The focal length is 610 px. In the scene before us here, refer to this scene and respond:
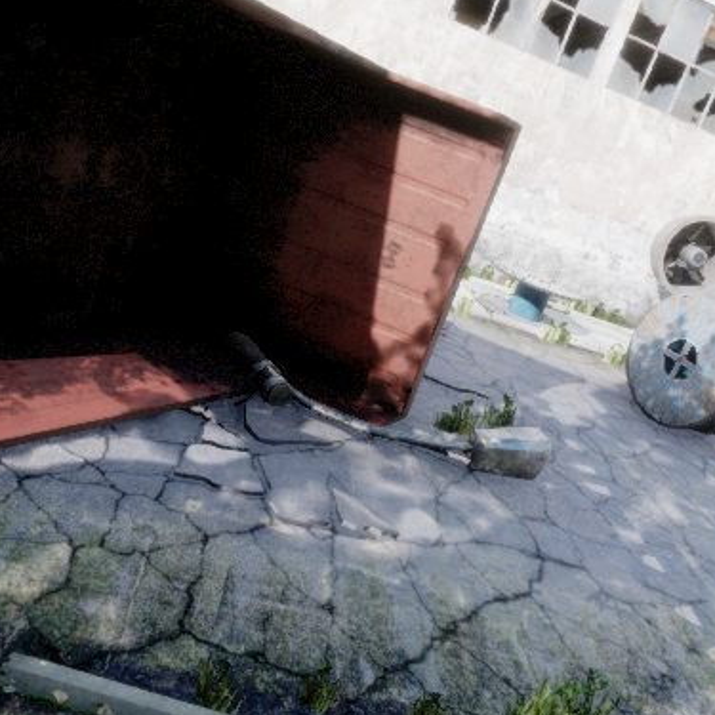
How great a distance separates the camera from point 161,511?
4.15 metres

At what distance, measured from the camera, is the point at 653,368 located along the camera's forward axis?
30.6ft

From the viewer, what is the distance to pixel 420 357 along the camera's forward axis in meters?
6.01

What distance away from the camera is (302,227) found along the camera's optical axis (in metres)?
5.90

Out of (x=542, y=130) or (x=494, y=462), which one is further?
(x=542, y=130)

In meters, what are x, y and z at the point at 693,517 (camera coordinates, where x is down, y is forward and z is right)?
(1.74, 6.52, 3.70)

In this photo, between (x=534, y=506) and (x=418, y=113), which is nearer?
(x=418, y=113)

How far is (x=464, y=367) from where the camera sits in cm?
861

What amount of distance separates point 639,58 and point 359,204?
28.1 metres

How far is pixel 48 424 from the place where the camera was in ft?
14.4

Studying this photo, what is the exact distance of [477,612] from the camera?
417cm

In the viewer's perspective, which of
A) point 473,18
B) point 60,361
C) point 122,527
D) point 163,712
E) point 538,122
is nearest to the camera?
point 163,712

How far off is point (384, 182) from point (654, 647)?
434cm

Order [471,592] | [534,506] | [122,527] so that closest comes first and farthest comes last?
[122,527] → [471,592] → [534,506]

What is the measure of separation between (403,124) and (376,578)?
3.77 m

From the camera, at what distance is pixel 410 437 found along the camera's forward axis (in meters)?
5.66

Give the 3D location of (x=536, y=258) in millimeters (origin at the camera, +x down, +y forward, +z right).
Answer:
(-2566, 15045, 4621)

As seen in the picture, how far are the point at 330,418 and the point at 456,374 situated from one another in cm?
296

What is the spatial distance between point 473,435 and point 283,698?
3.15m

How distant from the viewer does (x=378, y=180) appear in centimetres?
558

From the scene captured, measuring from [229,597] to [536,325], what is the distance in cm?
1001

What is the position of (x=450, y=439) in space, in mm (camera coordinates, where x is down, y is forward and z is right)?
(804, 6195, 967)

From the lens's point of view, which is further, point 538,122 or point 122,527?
point 538,122
